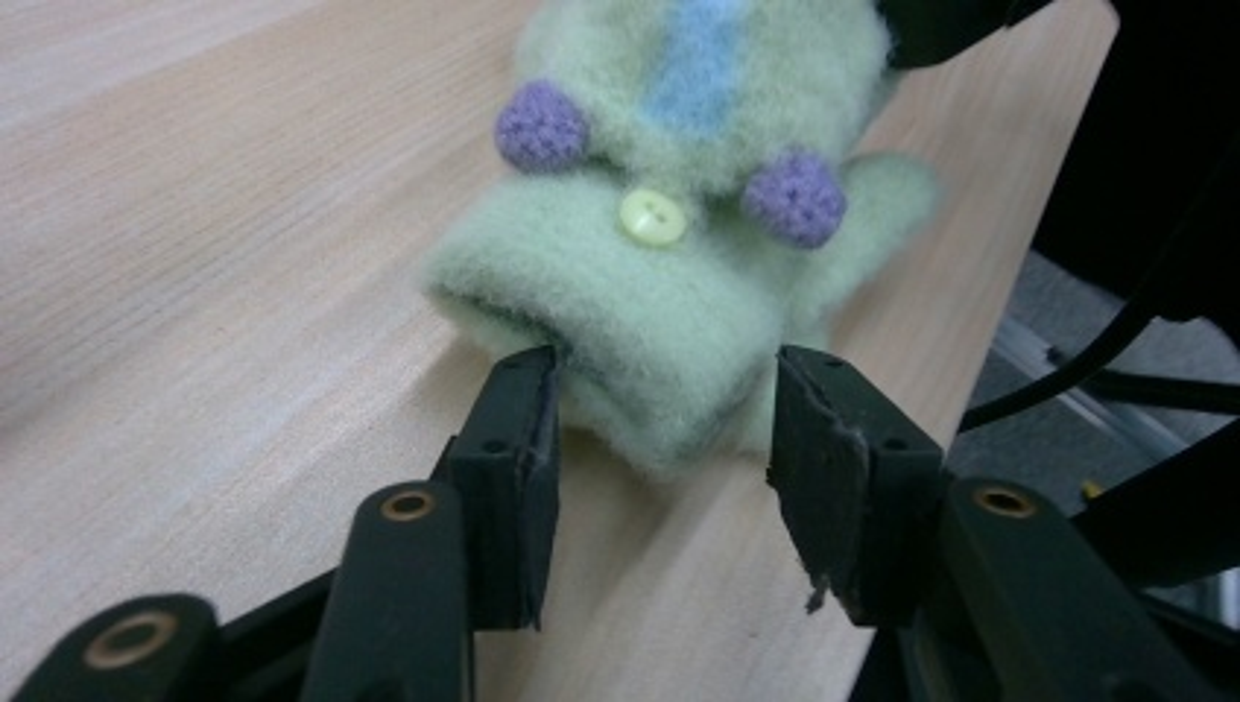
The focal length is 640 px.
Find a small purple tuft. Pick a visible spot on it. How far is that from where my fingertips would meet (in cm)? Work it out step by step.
Where the fingertips would meet: pixel (677, 387), depth ≈ 11.2 cm
Small purple tuft: pixel (539, 127), depth ≈ 10.2 cm
Ahead = object depth − fingertip depth = 10.2 − 11.2 = -1.0 cm
Right of the fingertips ≈ -2.3 cm
Down from the fingertips ≈ -4.3 cm
Straight-line distance = √(ahead² + right² + down²) = √((-1.0)² + (-2.3)² + (-4.3)²) = 5.0 cm
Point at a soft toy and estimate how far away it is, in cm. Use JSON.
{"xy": [691, 223], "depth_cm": 10.3}
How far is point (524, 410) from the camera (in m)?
0.075
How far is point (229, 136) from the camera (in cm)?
13.4
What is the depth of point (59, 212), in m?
0.115
